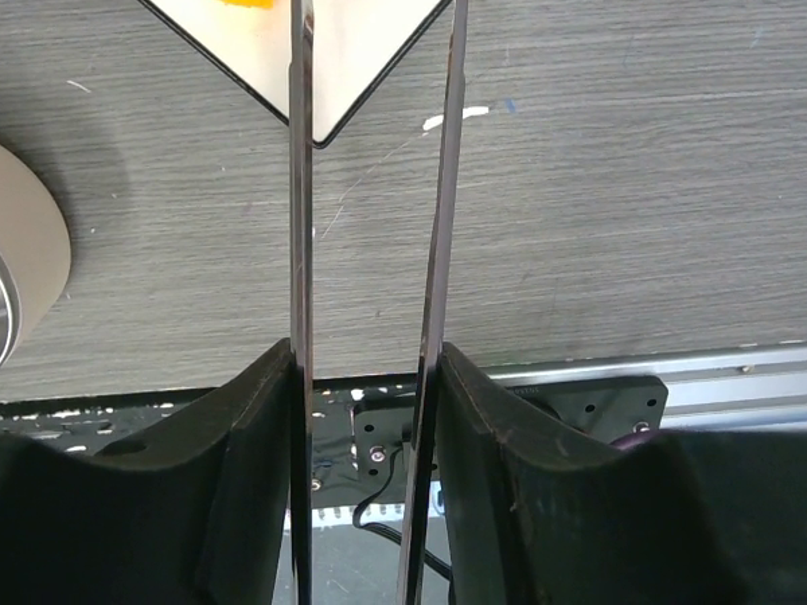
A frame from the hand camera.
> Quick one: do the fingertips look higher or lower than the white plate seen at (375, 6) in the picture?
The fingertips are lower in the picture.
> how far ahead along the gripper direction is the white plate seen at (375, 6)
It's 13.8 centimetres.
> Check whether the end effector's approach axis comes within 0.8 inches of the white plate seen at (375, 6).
Nope.
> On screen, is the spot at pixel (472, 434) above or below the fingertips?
The spot at pixel (472, 434) appears below the fingertips in the frame.
